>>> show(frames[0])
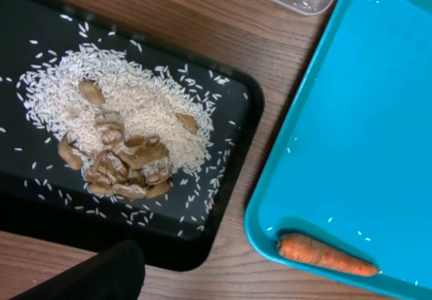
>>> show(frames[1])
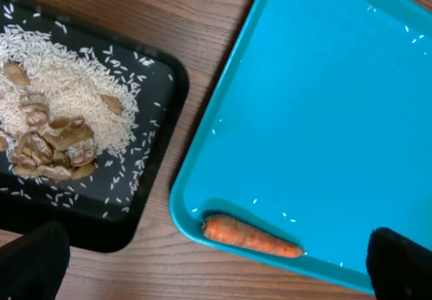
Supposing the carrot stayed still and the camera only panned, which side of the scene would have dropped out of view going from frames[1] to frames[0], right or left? Right
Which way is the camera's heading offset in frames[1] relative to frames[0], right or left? Right
